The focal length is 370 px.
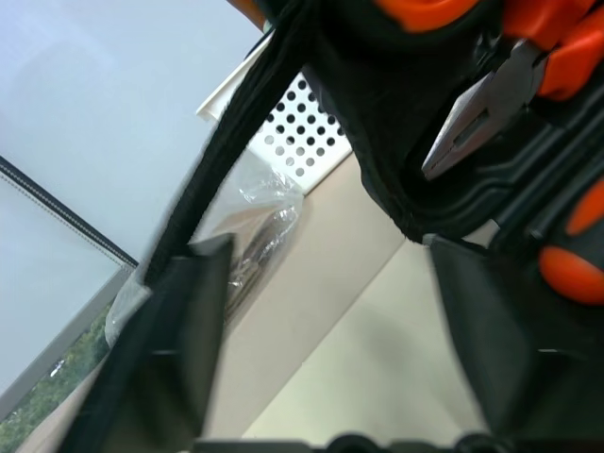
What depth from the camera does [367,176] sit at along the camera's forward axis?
122 millimetres

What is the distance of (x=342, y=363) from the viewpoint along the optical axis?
0.560 ft

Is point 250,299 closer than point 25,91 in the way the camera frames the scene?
Yes

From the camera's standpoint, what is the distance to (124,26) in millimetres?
597

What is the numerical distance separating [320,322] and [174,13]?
626 millimetres

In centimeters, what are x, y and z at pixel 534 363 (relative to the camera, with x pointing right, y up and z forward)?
(4.3, -2.5, 6.9)

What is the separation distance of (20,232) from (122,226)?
15.1cm

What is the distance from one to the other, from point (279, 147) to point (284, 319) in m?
0.189

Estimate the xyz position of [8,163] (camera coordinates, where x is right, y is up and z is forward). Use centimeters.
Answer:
(-45.9, 10.3, 57.3)

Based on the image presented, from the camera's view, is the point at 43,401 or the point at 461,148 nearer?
the point at 461,148

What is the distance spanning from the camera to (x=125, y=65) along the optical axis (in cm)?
60.6

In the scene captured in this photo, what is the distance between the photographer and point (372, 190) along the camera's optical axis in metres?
0.126

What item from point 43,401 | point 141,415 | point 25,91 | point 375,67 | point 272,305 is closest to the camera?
point 141,415

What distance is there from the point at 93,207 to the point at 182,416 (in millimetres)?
638

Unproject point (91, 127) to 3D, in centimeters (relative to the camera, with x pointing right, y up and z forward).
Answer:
(-34.6, 16.7, 60.4)

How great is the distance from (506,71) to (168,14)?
2.154ft

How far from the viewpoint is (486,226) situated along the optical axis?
0.141m

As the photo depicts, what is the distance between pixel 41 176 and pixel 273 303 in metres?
0.536

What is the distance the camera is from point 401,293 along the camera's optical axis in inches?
6.96

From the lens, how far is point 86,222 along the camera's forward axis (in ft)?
2.041

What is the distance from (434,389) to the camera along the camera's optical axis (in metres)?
0.130

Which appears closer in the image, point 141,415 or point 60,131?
point 141,415

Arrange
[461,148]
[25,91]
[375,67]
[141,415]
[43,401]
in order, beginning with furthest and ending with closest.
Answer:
[43,401] > [25,91] > [461,148] > [375,67] > [141,415]
